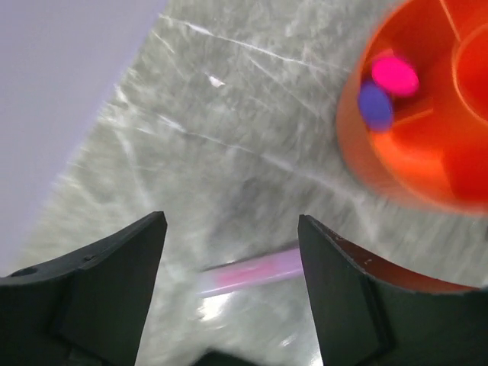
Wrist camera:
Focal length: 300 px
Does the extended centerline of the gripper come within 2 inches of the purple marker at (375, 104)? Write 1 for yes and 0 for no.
0
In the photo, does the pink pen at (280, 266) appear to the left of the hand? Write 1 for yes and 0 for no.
0
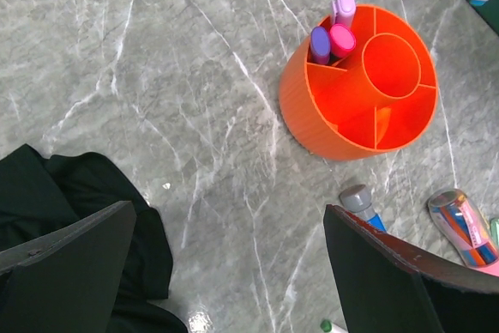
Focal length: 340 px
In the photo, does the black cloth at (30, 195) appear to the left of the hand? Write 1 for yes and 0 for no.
1
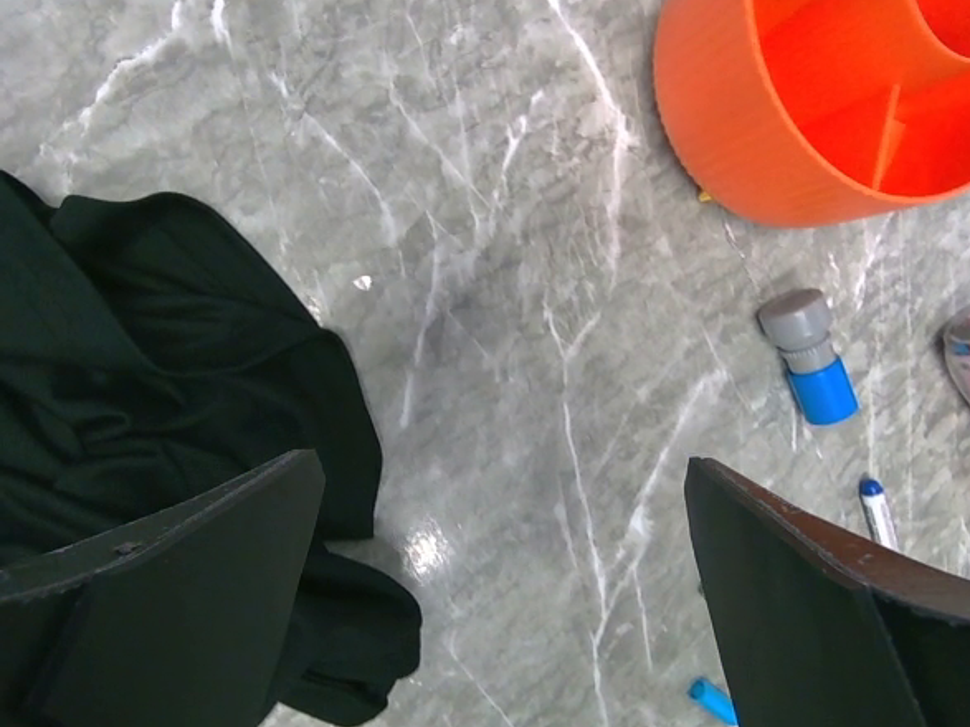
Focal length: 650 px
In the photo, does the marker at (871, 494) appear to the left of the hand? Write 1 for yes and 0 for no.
0
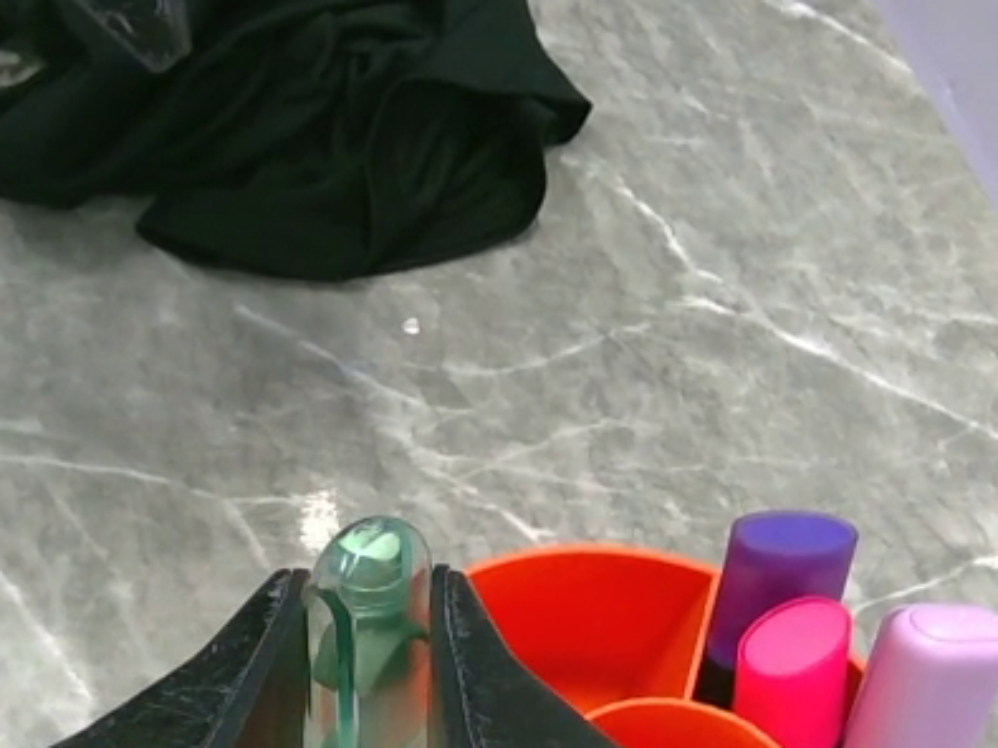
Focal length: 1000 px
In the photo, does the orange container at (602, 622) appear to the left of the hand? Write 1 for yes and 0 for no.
0
